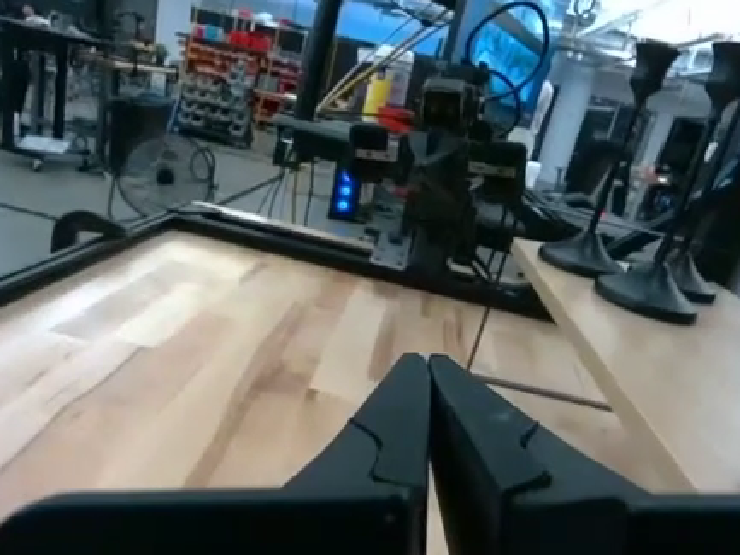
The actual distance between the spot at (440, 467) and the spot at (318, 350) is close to 36.8 centimetres.
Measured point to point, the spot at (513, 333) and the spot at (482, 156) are 18.8 centimetres apart.
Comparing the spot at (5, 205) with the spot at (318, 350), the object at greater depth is the spot at (5, 205).
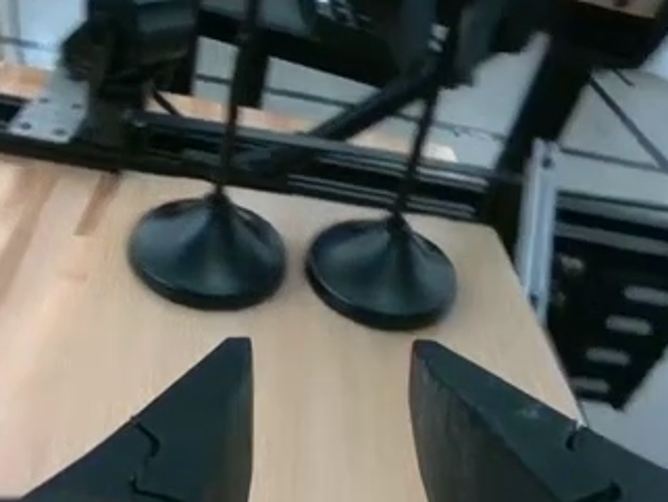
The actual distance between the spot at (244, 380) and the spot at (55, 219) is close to 47.8 centimetres.
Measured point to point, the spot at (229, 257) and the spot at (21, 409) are 19.2 centimetres apart.
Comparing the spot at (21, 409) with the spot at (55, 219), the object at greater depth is the spot at (55, 219).
